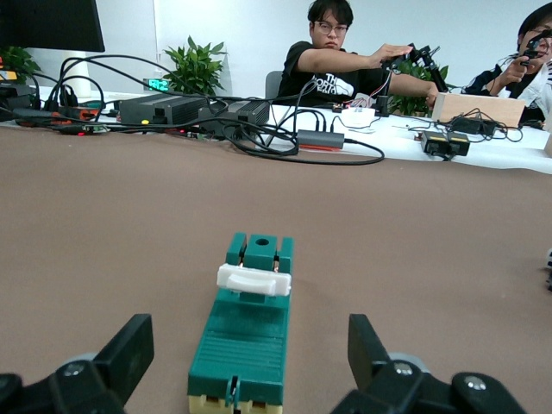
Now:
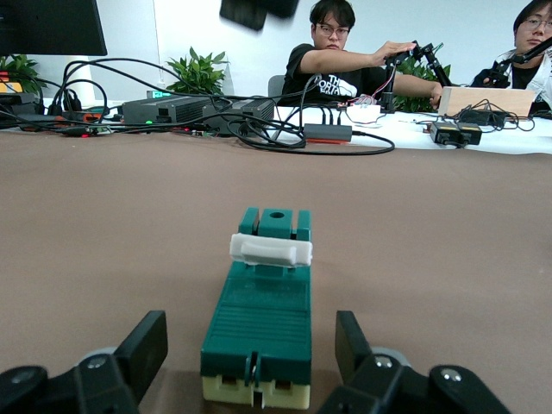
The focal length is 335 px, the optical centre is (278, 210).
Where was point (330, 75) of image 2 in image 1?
[328, 74]
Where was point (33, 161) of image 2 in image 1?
[30, 162]
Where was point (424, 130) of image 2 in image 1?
[415, 138]
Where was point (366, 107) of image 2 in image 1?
[361, 110]
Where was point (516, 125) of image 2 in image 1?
[505, 135]
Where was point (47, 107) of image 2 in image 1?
[43, 101]
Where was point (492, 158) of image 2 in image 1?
[477, 172]
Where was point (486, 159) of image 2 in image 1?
[471, 173]
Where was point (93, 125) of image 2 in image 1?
[90, 124]
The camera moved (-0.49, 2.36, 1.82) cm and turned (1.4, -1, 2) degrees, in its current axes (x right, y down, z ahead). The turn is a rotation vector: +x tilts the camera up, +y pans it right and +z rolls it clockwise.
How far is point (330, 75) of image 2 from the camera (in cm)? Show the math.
Same point in image 1: (328, 74)
Lens distortion: small
Without the rotation = (328, 74) rotated by (-1.4, 1, -2) degrees = (329, 81)
Disparity in y = 81 - 75 = 6 px, too small to triangulate
Estimated depth ≈ 167.4 cm
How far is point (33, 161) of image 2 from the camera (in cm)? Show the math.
Same point in image 1: (30, 162)
Lens distortion: small
Without the rotation = (30, 162) rotated by (-1.4, 1, -2) degrees = (38, 179)
Disparity in y = 179 - 161 = 18 px
Pixels from centre = 179 - 210 = -31 px
Depth = (focal length * move down - pixels from centre * move ahead) / disparity = (335 * 2.36 - (-31) * 1.82) / 18 = (790.6 - (-56.42)) / 18 = 847.02 / 18 = 47.1 cm
